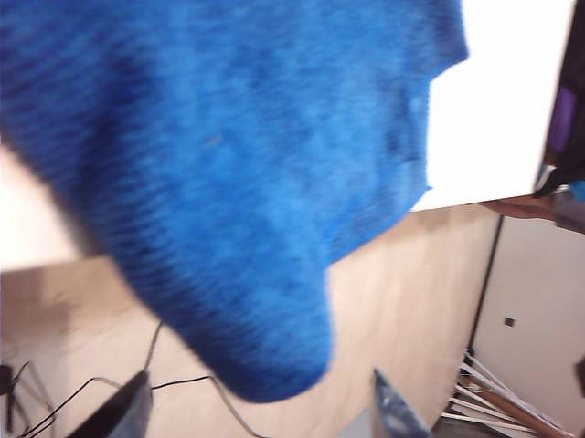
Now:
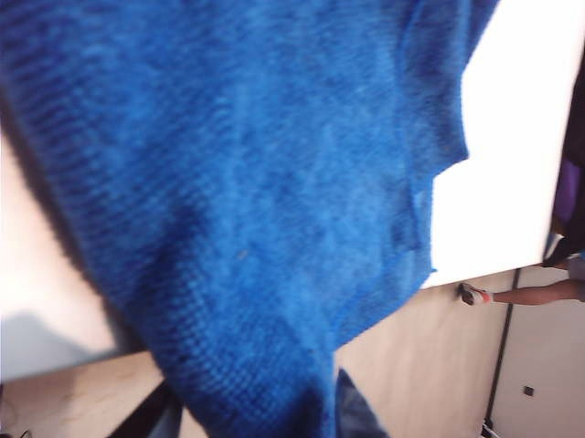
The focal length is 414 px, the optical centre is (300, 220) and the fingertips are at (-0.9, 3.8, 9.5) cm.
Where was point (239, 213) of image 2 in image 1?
[208, 91]
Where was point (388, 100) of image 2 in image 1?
out of view
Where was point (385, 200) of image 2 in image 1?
[378, 101]
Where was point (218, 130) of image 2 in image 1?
out of view
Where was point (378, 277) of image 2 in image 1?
[373, 190]
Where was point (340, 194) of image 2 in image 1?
[328, 87]
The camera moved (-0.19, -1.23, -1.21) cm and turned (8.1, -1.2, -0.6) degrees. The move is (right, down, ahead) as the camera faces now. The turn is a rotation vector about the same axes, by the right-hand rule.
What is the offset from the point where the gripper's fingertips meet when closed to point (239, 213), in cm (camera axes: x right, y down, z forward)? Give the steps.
Match in image 1: (208, 91)
Lens distortion: small
Without the rotation = (208, 91) rotated by (-8.1, 1.2, 0.6) degrees = (221, 152)
Shift in y = 152 - 213 = -61 px
Pixels from centre = 152 - 220 = -68 px
Depth = (focal length * move down - pixels from centre * move ahead) / shift = (414 * (-1.23) - (-68) * (-1.21)) / (-61) = (-509.22 - 82.28) / (-61) = -591.5 / (-61) = 9.7 cm
Right of the camera = (x - centre x) * depth / focal length = (239 - 300) * 9.7 / 414 = -1.4 cm
Down from the camera = (y - centre y) * depth / focal length = (213 - 220) * 9.7 / 414 = -0.2 cm
Offset = (right, down, depth) - fingertips = (-1.4, -0.2, 9.7) - (-0.9, 3.8, 9.5) = (-0.5, -4.0, 0.2) cm
Between the fingers? no
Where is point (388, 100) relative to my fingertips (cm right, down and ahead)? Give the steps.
Match in image 1: out of view, so can't triangulate
Estimated depth: about 14.6 cm
Right of the camera = (x - centre x) * depth / focal length = (388 - 300) * 14.6 / 414 = 3.1 cm
Down from the camera = (y - centre y) * depth / focal length = (100 - 220) * 14.6 / 414 = -4.2 cm
Offset = (right, down, depth) - fingertips = (3.1, -4.2, 14.6) - (-0.9, 3.8, 9.5) = (4.0, -8.0, 5.1) cm
Between the fingers? no
